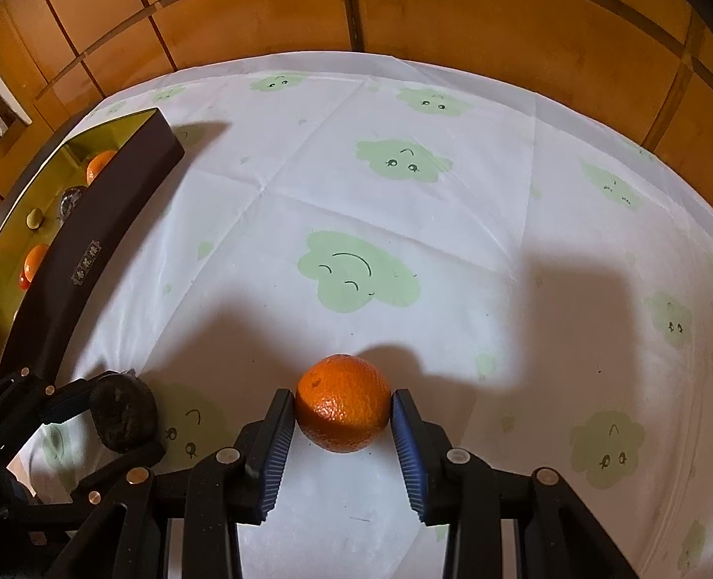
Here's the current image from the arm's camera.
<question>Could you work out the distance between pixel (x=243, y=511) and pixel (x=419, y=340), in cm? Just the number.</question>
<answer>11.1</answer>
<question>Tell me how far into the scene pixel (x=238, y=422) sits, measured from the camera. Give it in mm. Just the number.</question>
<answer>132</answer>
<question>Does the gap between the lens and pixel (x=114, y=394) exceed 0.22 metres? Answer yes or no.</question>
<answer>no</answer>
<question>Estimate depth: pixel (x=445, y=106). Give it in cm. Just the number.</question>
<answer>23.5</answer>
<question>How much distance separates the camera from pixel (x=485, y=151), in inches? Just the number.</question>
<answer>8.1</answer>
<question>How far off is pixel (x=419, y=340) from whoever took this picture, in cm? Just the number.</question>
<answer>14.7</answer>
